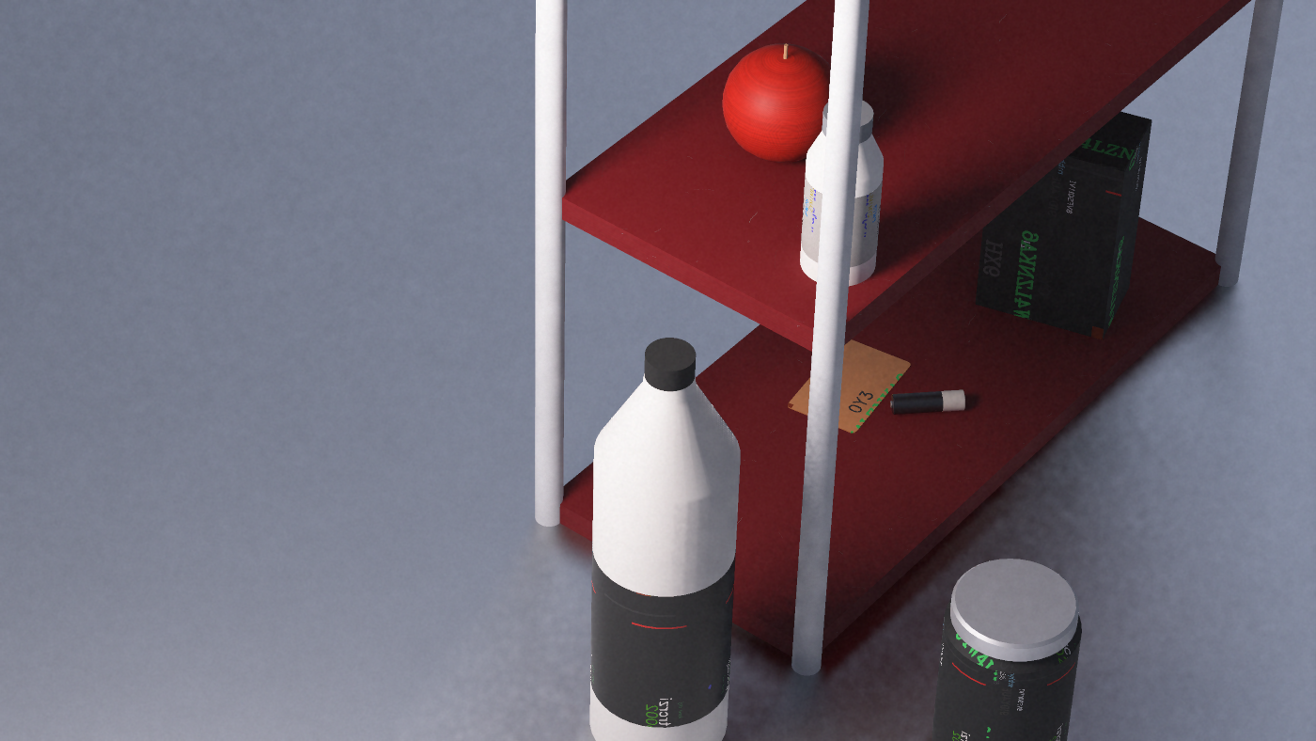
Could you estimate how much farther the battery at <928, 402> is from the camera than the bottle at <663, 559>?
The battery at <928, 402> sits 0.35 meters further back.
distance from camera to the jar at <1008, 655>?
Roughly 2.29 meters from the viewpoint.
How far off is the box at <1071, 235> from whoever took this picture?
Somewhere near 2.63 meters.
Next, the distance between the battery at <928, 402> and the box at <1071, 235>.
roughly 0.16 meters
